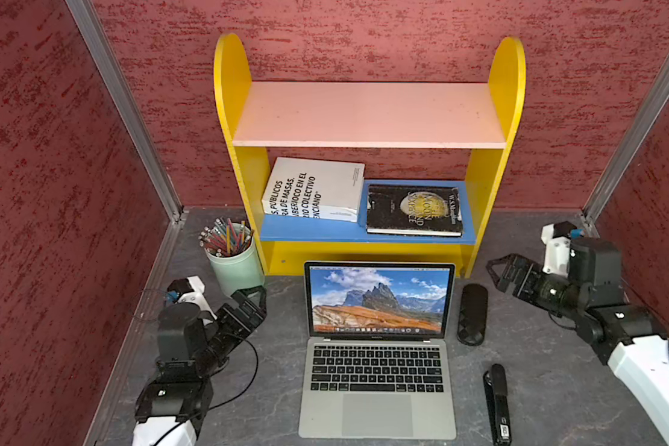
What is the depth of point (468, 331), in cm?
96.2
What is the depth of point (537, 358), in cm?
95.6
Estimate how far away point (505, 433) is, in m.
0.82
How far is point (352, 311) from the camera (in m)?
0.92
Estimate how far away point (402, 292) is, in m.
0.89
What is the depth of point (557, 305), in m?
0.67
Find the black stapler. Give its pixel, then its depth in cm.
(501, 431), 82.1 cm
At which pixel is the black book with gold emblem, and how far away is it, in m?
(414, 211), 1.009 m
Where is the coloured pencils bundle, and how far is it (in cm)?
(226, 237), 96.8 cm
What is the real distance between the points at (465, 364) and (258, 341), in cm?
45.9
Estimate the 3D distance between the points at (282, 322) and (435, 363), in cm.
35.8
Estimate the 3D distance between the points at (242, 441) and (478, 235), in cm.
64.3
